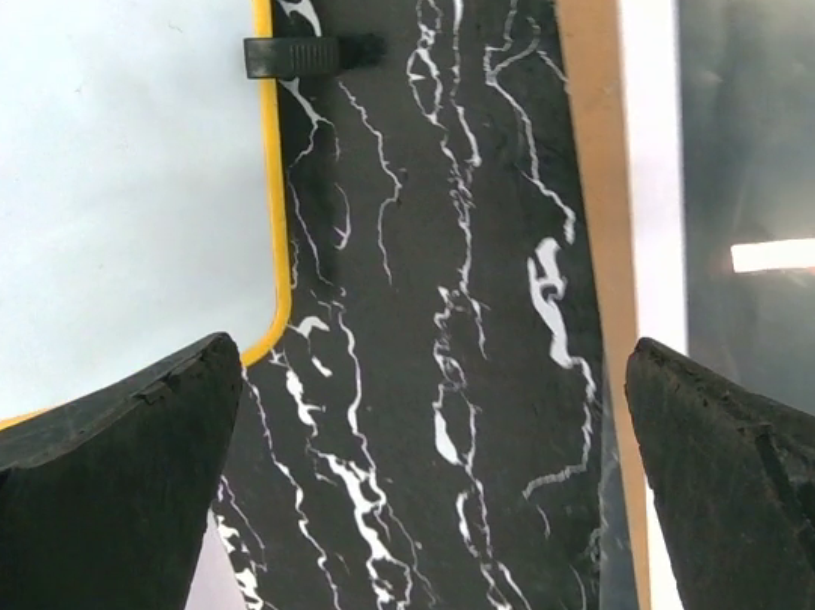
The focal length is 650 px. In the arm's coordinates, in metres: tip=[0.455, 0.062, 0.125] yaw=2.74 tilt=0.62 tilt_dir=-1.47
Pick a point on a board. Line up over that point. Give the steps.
Board: pixel (51, 210)
Where the gripper would land: (524, 229)
Offset right in the picture ≈ -0.131 m
Offset up in the picture ≈ 0.016 m
Picture right, in the arm's axes = (cos(yaw), sin(yaw)) = (cos(2.74), sin(2.74)) = (-0.920, 0.391)
Picture up, in the arm's axes = (-sin(yaw), cos(yaw)) = (-0.391, -0.920)
Move = offset right · picture right + offset up · picture up = -0.131 · (-0.920, 0.391) + 0.016 · (-0.391, -0.920) = (0.114, -0.066) m
Goal = tip + move = (0.455, 0.062) + (0.114, -0.066) = (0.569, -0.004) m
Length of the move = √(0.114² + (-0.066)²) = 0.132 m
Already lined up (within 0.02 m)? 0.132 ≥ 0.02, so no
